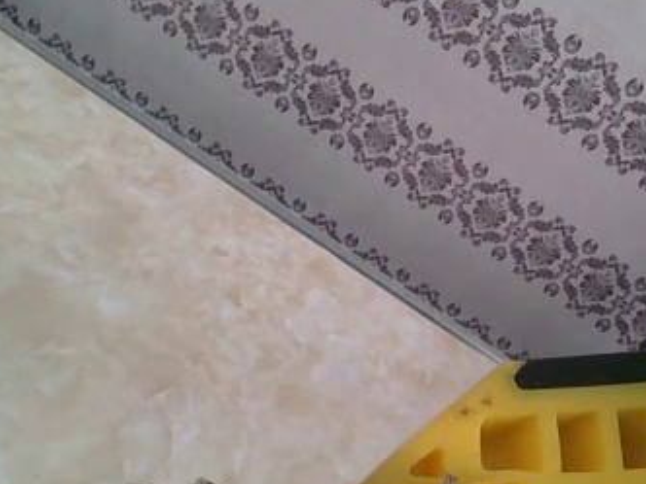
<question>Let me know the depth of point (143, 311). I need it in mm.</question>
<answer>The camera is 509 mm from point (143, 311).</answer>
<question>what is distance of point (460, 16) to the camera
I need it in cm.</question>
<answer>It's 61.6 cm away.</answer>
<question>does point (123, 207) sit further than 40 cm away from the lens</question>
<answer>Yep.</answer>
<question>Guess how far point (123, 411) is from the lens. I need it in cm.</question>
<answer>44.5 cm from the camera.</answer>
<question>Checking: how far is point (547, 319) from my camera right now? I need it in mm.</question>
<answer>706 mm.</answer>
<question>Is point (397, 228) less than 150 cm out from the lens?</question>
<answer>Yep.</answer>
